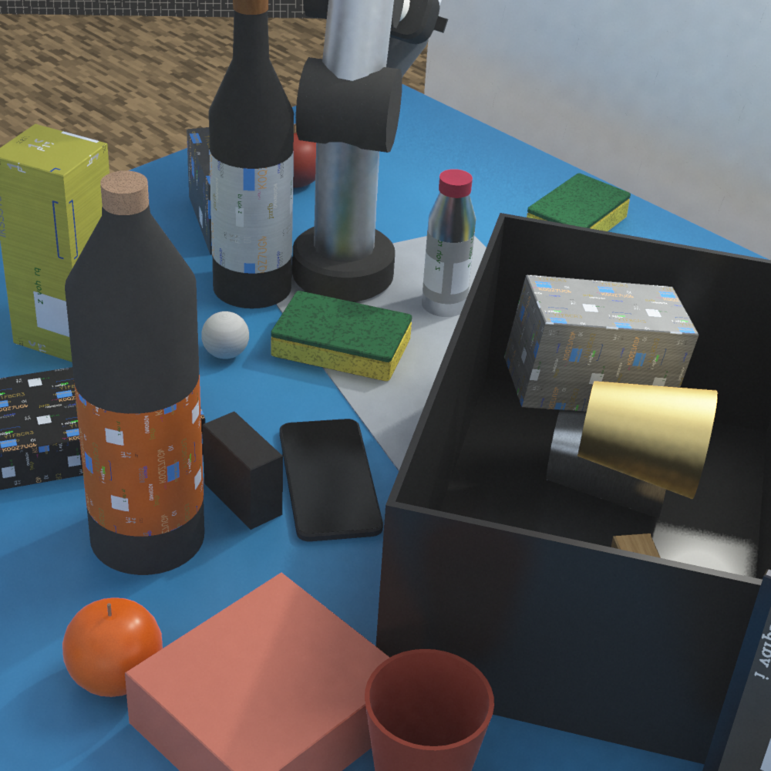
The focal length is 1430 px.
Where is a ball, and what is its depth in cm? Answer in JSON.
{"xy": [225, 334], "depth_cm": 127.0}
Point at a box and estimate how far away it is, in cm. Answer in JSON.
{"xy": [594, 339], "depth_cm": 108.2}
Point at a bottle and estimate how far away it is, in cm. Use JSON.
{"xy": [449, 246], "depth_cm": 132.0}
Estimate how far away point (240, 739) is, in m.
0.90
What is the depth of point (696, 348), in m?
1.22
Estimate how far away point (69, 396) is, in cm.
118.2
